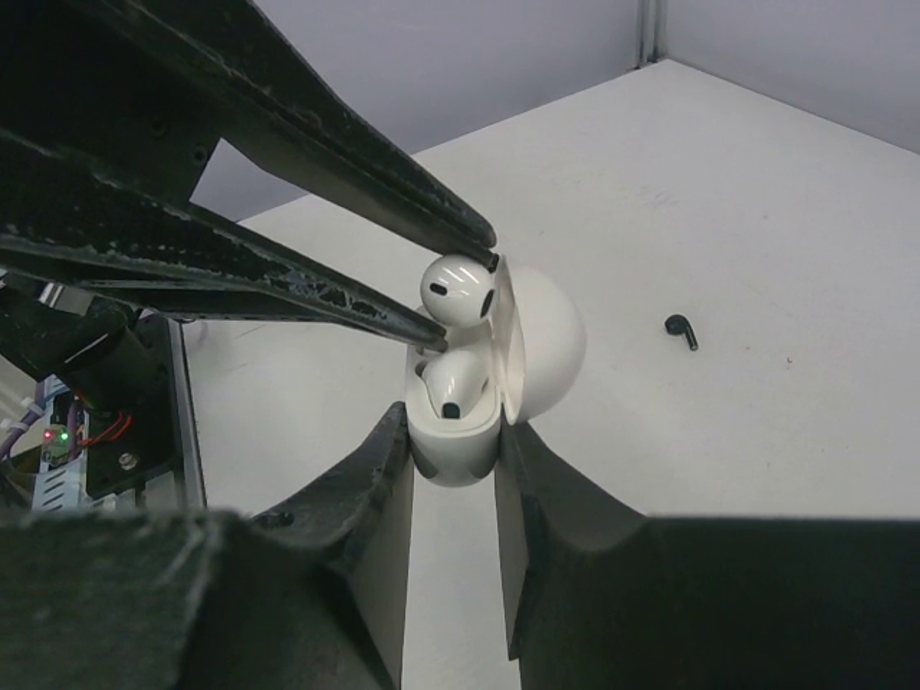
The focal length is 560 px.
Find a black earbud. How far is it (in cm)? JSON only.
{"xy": [679, 327], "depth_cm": 42.3}
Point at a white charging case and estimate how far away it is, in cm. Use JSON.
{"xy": [532, 341], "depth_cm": 11.2}
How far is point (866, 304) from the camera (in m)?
0.418
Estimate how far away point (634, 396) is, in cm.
39.5
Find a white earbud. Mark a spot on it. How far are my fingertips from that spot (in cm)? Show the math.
Where the fingertips would meet: pixel (456, 415), depth ≈ 14.9 cm
White earbud: pixel (457, 286), depth ≈ 11.8 cm
Forward = object depth - fingertip depth = 11.8 - 14.9 = -3.1 cm
Right of the fingertips ≈ 0.1 cm
Down from the fingertips ≈ -3.1 cm
Straight-line distance = √(forward² + right² + down²) = √((-3.1)² + 0.1² + (-3.1)²) = 4.4 cm
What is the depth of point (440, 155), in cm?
68.8
